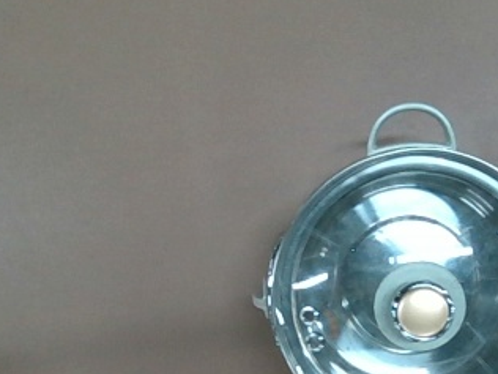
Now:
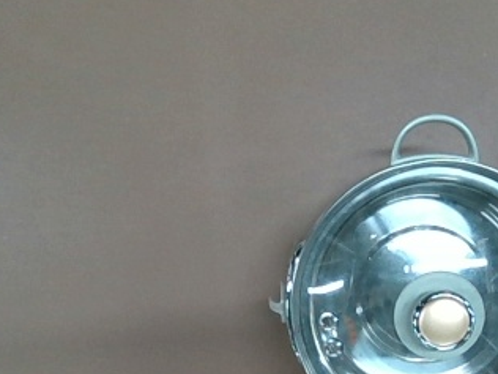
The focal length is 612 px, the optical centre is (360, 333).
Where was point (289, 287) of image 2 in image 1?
[270, 283]
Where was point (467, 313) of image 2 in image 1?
[446, 303]
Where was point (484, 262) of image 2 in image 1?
[470, 251]
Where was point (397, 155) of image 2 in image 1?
[374, 145]
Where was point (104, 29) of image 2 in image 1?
[80, 30]
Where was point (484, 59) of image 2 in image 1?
[463, 45]
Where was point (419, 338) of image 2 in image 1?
[399, 329]
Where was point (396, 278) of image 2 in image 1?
[378, 270]
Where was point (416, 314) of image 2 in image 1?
[395, 305]
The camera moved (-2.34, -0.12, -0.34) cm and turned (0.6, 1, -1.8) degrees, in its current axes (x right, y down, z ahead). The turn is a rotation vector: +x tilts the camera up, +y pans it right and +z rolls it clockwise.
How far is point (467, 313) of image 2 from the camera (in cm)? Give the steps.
In image 1: (446, 303)
Lens distortion: small
With the camera's turn undone = (446, 303) rotated by (-0.6, -1, 1.8) degrees = (436, 312)
Parallax in x = 436 - 467 = -31 px
Pixels from centre = 436 - 360 = 76 px
Depth = (focal length * move right - pixels from centre * move ahead) / parallax = (612 * (-2.34) - 76 * (-0.34)) / (-31) = (-1432.08 - (-25.84)) / (-31) = -1406.24 / (-31) = 45.4 cm
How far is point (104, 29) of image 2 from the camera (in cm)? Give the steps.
In image 1: (80, 30)
Lens distortion: small
With the camera's turn undone = (80, 30) rotated by (-0.6, -1, 1.8) degrees = (78, 27)
Parallax in x = 78 - 104 = -26 px
Pixels from centre = 78 - 360 = -282 px
Depth = (focal length * move right - pixels from centre * move ahead) / parallax = (612 * (-2.34) - (-282) * (-0.34)) / (-26) = (-1432.08 - 95.88) / (-26) = -1527.96 / (-26) = 58.8 cm
